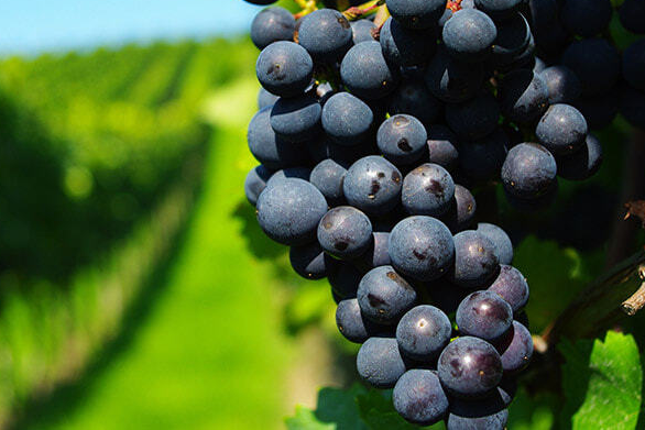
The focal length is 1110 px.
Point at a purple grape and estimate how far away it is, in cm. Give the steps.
Position in the image: (421, 247)
Edges: (394, 227), (449, 268)
Size in pixels = sqrt((449 - 394)^2 + (268 - 227)^2) = 69 px
Actual size: about 1.5 cm
Depth = focal length * actual size / size in pixels = 1110 * 1.5 / 69 = 24.1 cm
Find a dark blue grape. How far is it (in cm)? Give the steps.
Position in the image: (291, 211)
Edges: (258, 220), (325, 201)
Size in pixels = sqrt((325 - 258)^2 + (220 - 201)^2) = 70 px
Actual size: about 1.6 cm
Depth = focal length * actual size / size in pixels = 1110 * 1.6 / 70 = 25.4 cm
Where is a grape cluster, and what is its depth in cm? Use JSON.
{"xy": [398, 167], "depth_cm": 25.5}
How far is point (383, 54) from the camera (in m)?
0.250
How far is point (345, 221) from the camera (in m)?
0.249
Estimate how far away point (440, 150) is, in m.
0.253
